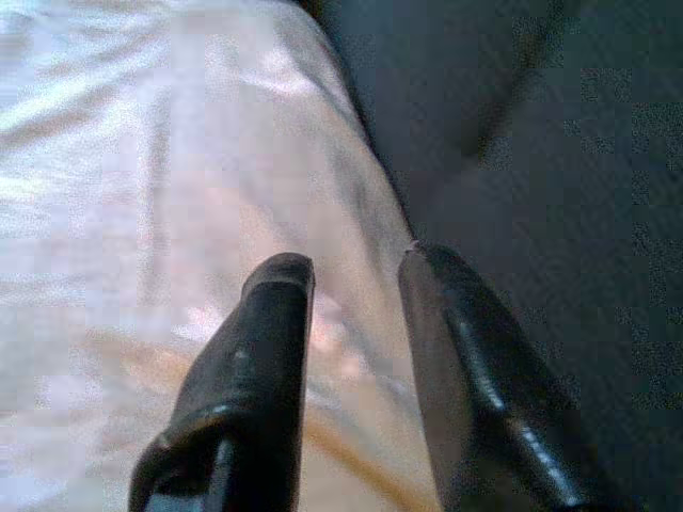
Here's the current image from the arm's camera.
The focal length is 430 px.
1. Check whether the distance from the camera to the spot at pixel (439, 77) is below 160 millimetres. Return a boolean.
false
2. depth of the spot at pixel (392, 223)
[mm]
296 millimetres
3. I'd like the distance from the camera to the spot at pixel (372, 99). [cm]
33.1 centimetres
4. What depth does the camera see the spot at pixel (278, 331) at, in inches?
2.6 inches
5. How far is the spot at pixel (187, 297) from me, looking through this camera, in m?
0.235 metres
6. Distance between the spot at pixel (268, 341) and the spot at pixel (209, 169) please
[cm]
24.9 centimetres
